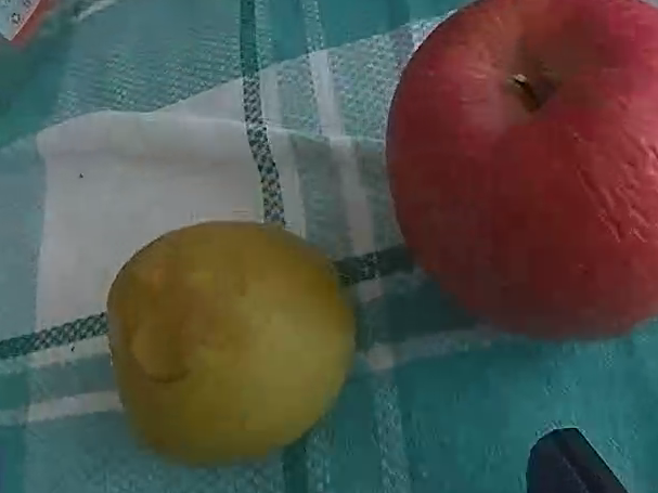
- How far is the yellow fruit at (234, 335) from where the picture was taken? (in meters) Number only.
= 0.114
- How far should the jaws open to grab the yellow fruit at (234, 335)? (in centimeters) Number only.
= 4.6
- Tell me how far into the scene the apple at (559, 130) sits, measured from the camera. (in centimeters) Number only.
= 9.0
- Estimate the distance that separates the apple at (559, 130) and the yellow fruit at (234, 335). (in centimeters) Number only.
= 6.3
